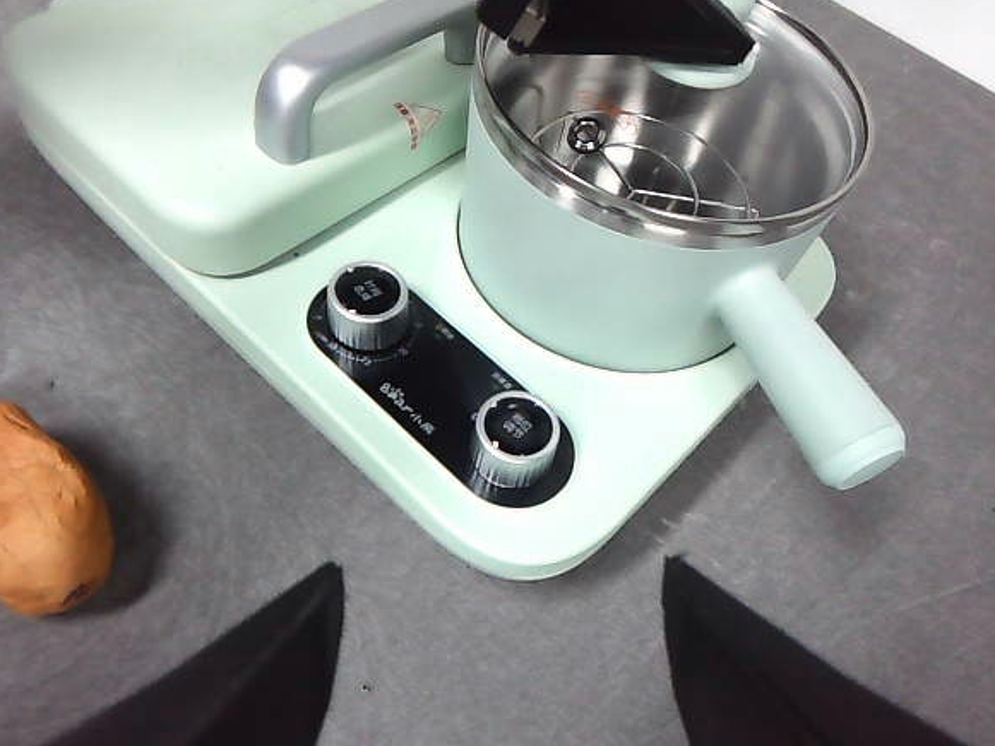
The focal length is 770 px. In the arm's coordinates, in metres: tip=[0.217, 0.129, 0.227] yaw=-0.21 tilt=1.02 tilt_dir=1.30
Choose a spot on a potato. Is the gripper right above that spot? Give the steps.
Potato: at (17, 507)
Where the gripper would land: below the image
Offset right in the image ≈ -0.160 m
Offset up in the image ≈ 0.085 m
Image right, in the arm's axes = (cos(yaw), sin(yaw)) = (cos(-0.21), sin(-0.21)) = (0.978, -0.208)
Image up, in the arm's axes = (-sin(yaw), cos(yaw)) = (0.208, 0.978)
Move = offset right · image right + offset up · image up = -0.160 · (0.978, -0.208) + 0.085 · (0.208, 0.978) = (-0.139, 0.116) m
New position = tip + move = (0.217, 0.129) + (-0.139, 0.116) = (0.078, 0.245) m
Length of the move = √((-0.139)² + 0.116²) = 0.181 m
Lined up (within 0.02 m)? 0.181 ≥ 0.02, so no
